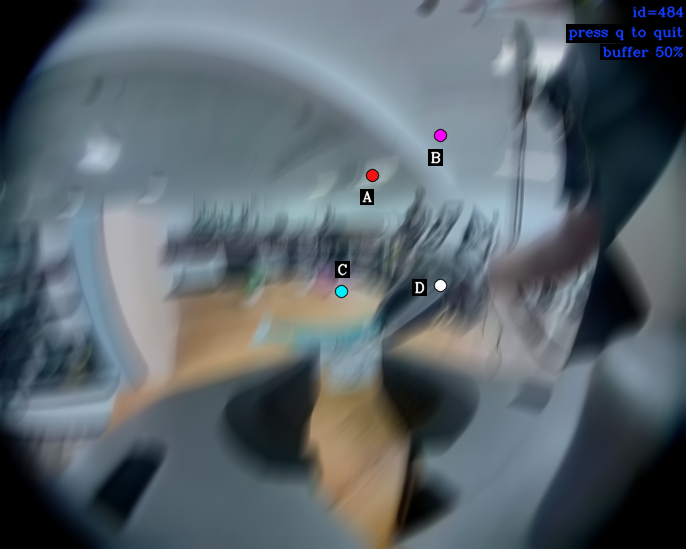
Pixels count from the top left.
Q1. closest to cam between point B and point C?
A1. point C

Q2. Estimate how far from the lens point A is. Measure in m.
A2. 4.27

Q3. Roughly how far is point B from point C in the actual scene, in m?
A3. 3.75

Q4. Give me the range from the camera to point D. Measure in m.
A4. 0.18

